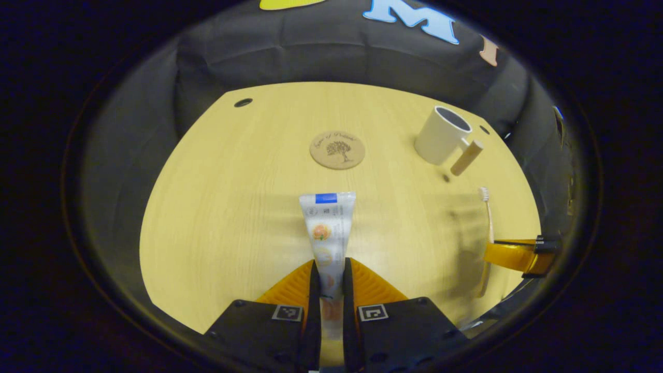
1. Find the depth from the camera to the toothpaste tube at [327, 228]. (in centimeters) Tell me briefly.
Depth: 10.9 centimetres.
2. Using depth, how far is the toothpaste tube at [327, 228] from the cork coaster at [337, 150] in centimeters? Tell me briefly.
About 19.9 centimetres.
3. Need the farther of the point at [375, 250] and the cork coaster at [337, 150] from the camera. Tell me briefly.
the cork coaster at [337, 150]
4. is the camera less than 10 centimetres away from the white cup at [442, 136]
nope
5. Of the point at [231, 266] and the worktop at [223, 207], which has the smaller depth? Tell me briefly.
the point at [231, 266]
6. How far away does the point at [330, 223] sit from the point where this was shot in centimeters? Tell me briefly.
Depth: 10.9 centimetres.
